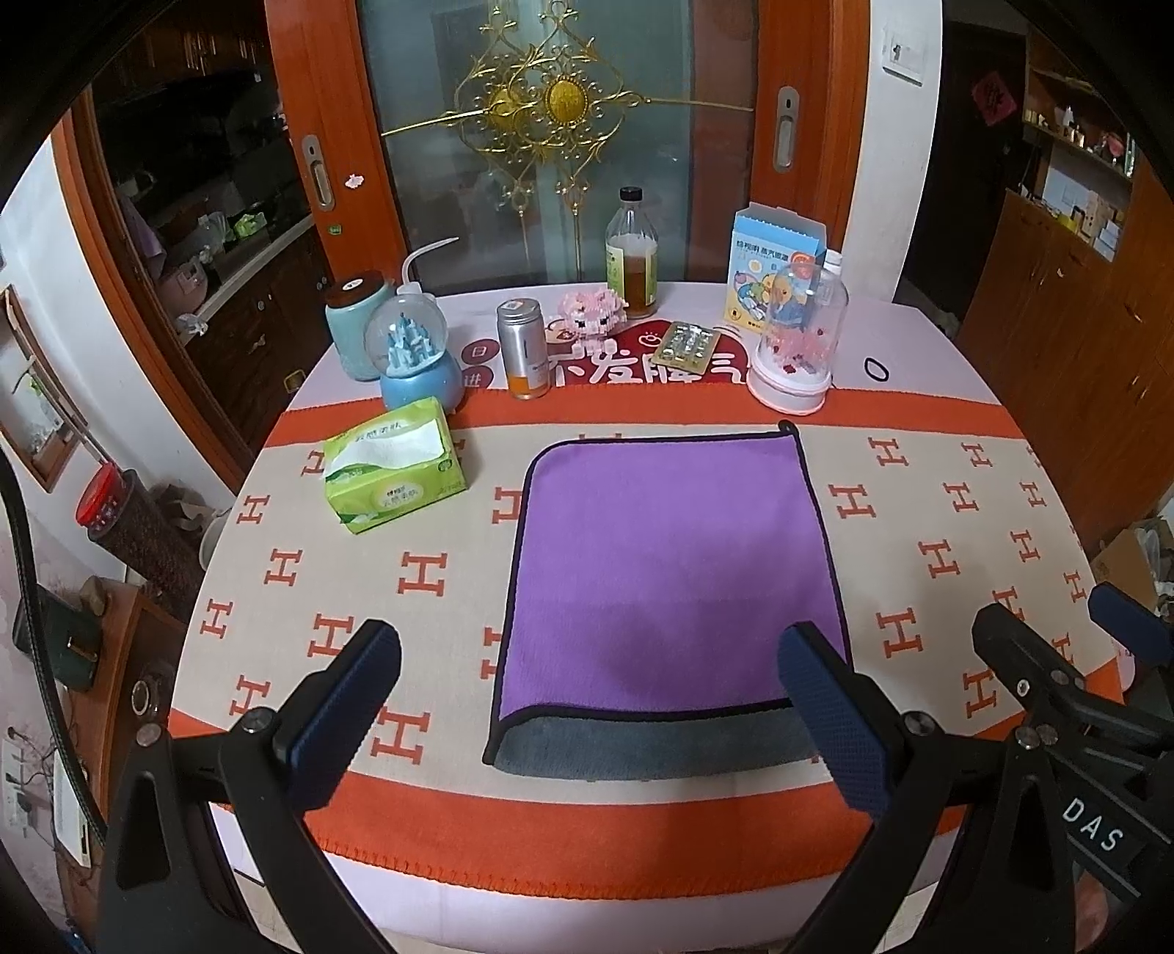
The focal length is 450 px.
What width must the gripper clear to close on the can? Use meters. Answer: Just about 0.050m.
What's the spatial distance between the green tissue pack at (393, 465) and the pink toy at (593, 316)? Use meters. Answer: I'd say 0.311m.
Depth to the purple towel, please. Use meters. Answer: Depth: 0.384m.
